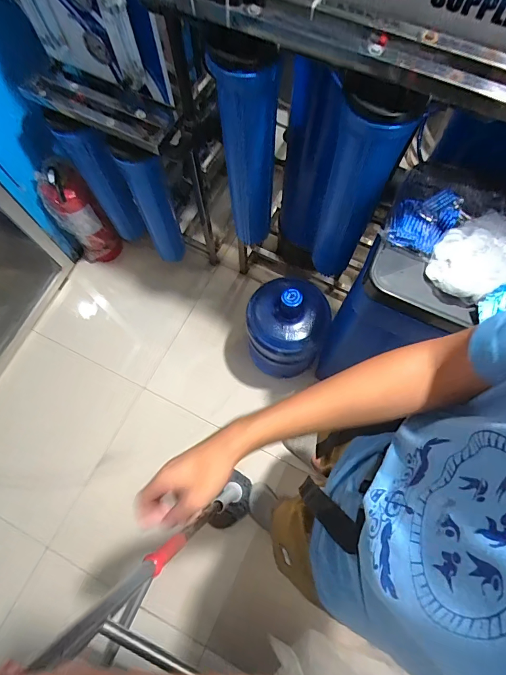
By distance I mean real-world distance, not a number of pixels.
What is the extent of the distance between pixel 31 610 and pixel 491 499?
1.474 metres

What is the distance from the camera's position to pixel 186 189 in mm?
1527

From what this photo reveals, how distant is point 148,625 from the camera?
1156 mm

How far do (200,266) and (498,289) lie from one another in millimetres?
1250

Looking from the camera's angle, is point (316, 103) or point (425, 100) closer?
point (425, 100)

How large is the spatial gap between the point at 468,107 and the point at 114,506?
1450 mm

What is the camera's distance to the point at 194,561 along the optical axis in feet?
4.203

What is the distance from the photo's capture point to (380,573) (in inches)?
12.33

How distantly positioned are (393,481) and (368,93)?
1.723 feet

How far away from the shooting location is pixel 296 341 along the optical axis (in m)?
1.115

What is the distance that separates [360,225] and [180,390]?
1.044 meters

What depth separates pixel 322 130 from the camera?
36.96 inches

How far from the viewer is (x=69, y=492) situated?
1.328 metres

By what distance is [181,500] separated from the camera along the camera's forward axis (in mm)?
397

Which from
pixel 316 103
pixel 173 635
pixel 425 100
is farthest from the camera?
pixel 173 635

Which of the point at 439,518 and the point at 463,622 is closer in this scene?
the point at 463,622

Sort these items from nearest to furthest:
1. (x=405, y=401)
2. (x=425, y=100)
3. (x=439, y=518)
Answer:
(x=439, y=518), (x=405, y=401), (x=425, y=100)

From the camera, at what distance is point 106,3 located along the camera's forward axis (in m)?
0.679

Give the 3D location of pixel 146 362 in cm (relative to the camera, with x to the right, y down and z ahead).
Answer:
(-71.4, 16.9, 247.5)

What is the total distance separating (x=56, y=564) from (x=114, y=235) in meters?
1.217

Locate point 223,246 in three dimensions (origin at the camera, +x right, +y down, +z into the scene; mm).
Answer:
(-133, -405, 1650)

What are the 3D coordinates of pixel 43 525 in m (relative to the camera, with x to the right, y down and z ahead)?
(-0.723, 0.648, 1.279)

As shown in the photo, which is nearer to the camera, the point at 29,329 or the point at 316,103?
the point at 316,103
